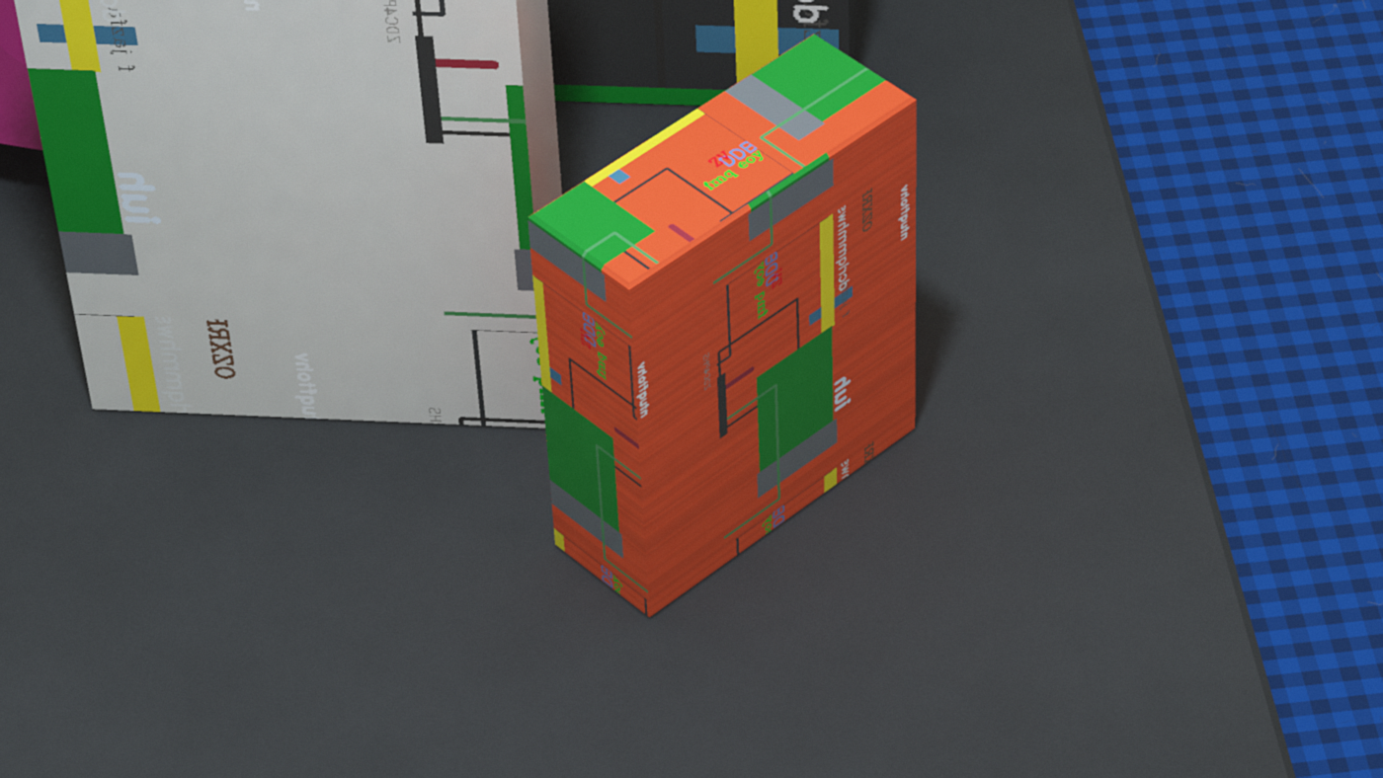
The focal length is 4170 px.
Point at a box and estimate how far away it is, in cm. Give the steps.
Position in the image: (728, 320)
Edges: (547, 446), (915, 184)
Size in pixels = sqrt((915 - 547)^2 + (446 - 184)^2) = 452 px
Actual size ≈ 8.8 cm
Distance from the camera = focal length * actual size / size in pixels = 4170 * 8.8 / 452 = 81.2 cm
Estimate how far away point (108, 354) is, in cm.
85.5
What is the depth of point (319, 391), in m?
0.857
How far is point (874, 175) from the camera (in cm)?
79.5
